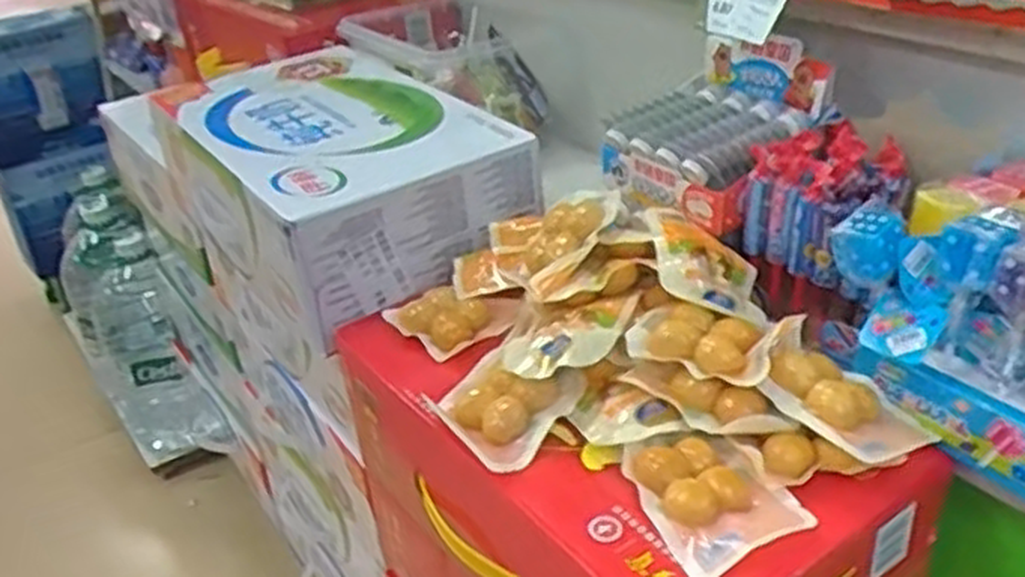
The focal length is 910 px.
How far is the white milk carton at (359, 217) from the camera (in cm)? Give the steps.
Endpoints: (276, 314), (525, 130)
Real size ≈ 26.0 cm
Size in the image = √((525 − 276)² + (314 − 130)²) = 310 px
Distance from the camera = focal length × real size / size in the image = 910 × 26.0 / 310 = 76.3 cm
